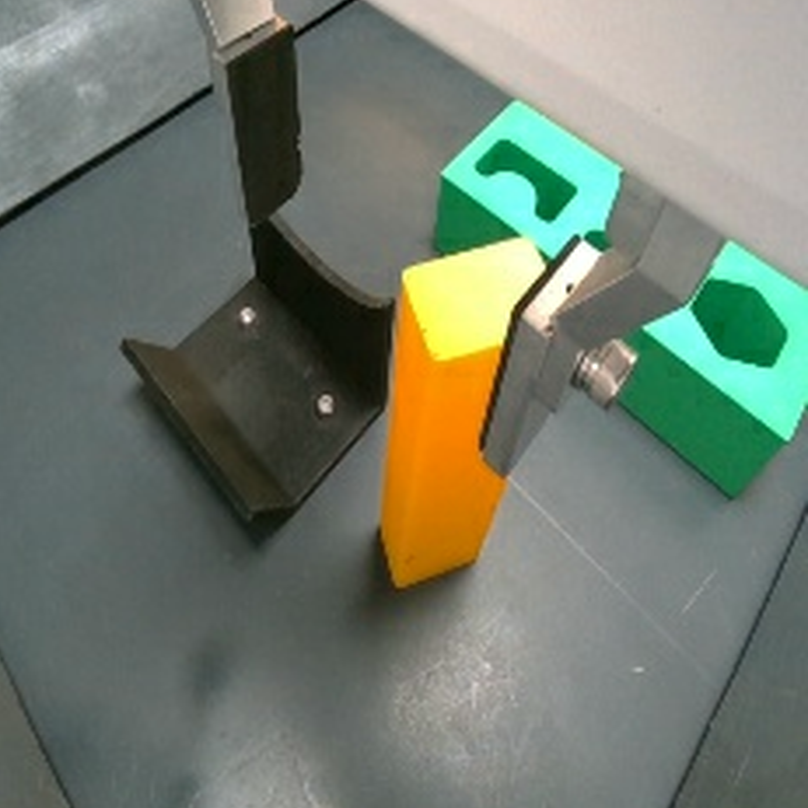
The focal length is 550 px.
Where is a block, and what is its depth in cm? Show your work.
Position in the image: (438, 498)
Edge pixels: (428, 576), (474, 254)
Size in the image = sqrt((474 - 428)^2 + (576 - 254)^2) = 325 px
Actual size: about 14.5 cm
Depth = focal length * actual size / size in the image = 550 * 14.5 / 325 = 24.5 cm
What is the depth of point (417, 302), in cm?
18.1
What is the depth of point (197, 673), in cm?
27.6
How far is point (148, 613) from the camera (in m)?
0.288
